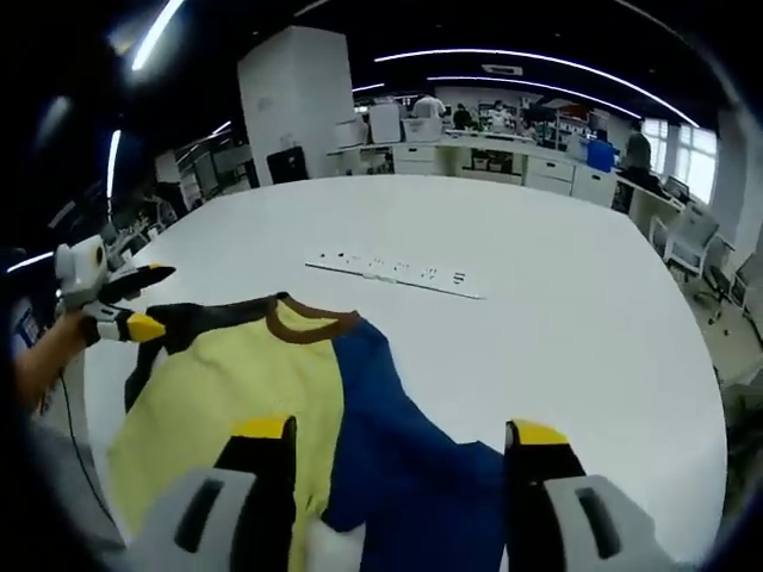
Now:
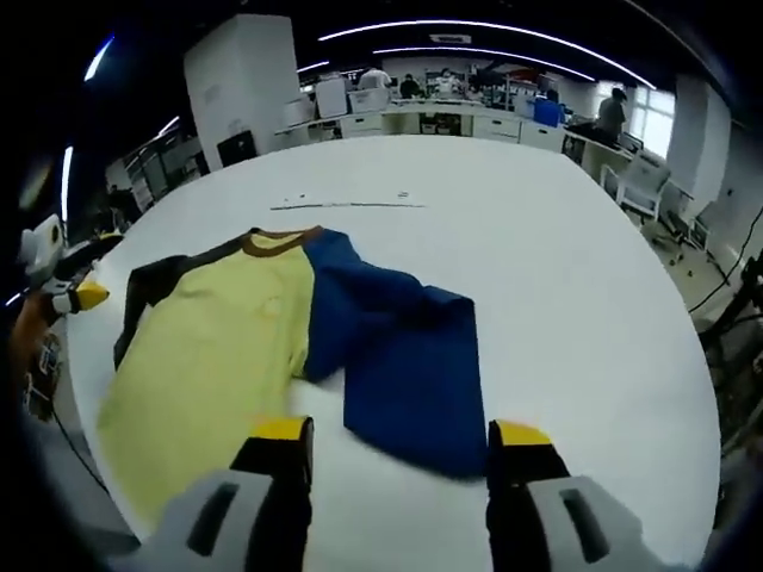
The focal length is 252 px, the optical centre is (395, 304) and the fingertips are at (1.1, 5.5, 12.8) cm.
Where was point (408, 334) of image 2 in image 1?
[439, 499]
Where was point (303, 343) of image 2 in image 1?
[324, 487]
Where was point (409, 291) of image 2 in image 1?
[441, 453]
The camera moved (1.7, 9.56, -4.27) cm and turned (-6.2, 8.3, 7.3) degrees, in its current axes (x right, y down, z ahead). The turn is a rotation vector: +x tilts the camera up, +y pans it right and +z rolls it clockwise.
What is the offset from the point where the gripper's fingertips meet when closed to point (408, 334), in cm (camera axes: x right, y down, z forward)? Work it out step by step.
In image 1: (439, 499)
Lens distortion: too large to triangulate
Estimated depth ~ 20.0 cm
Right of the camera = (x - centre x) * depth / focal length = (408 - 395) * 20.0 / 252 = 1.0 cm
Down from the camera = (y - centre y) * depth / focal length = (334 - 304) * 20.0 / 252 = 2.4 cm
Offset = (right, down, depth) - fingertips = (1.0, 2.4, 20.0) - (1.1, 5.5, 12.8) = (-0.1, -3.1, 7.2) cm
Between the fingers? no
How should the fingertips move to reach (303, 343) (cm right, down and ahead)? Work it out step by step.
In image 1: (324, 487)
Lens distortion: too large to triangulate
Estimated depth ~ 19.7 cm
Right of the camera ~ -7.6 cm
Down from the camera ~ 3.2 cm
Offset = (right, down, depth) - fingertips = (-7.6, 3.2, 19.7) - (1.1, 5.5, 12.8) = (-8.7, -2.3, 6.9) cm
Between the fingers? no
